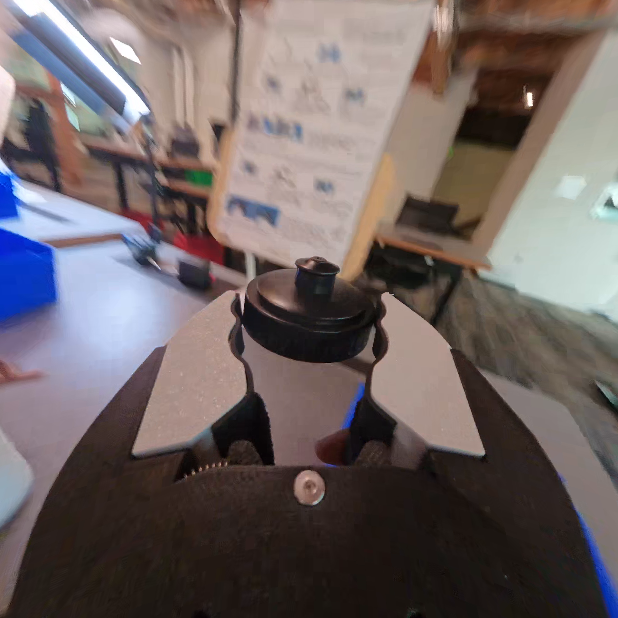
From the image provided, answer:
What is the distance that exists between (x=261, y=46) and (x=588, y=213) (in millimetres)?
4692

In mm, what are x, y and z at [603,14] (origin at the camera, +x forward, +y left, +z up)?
(2965, -3366, 3370)

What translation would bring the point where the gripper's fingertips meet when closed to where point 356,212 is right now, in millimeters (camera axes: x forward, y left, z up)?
(300, -83, 158)

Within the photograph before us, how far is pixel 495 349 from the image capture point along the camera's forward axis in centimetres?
218.4

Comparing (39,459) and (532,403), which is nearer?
(39,459)

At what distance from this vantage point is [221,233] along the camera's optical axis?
54.0cm

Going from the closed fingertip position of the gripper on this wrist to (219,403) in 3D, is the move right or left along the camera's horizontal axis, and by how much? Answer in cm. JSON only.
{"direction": "left", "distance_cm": 2.3}

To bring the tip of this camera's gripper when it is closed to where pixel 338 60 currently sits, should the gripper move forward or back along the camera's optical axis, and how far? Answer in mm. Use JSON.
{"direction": "forward", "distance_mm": 288}

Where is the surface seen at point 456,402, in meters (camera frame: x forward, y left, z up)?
(0.072, -0.041, -0.026)

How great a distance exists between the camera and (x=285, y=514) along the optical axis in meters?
0.047

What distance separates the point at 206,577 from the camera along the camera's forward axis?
4.0 cm

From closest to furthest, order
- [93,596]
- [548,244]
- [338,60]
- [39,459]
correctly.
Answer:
1. [93,596]
2. [39,459]
3. [338,60]
4. [548,244]

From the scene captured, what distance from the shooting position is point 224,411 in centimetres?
6.8

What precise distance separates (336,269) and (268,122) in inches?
19.21

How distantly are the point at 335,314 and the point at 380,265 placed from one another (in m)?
1.889

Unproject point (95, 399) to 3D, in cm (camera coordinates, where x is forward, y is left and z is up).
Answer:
(33.6, 27.7, -11.8)

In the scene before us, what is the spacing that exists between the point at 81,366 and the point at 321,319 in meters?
0.437

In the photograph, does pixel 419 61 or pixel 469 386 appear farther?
pixel 419 61

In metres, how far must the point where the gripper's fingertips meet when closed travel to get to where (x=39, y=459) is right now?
0.344

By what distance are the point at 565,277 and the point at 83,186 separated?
737.9 cm

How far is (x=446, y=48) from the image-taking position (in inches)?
149.90

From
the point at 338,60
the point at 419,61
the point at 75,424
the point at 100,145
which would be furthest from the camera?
the point at 419,61

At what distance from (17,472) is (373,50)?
0.704 metres

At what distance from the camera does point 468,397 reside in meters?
0.073

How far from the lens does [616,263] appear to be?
3362 millimetres

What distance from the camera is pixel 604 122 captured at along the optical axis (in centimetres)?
299.4

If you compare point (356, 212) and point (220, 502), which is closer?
point (220, 502)
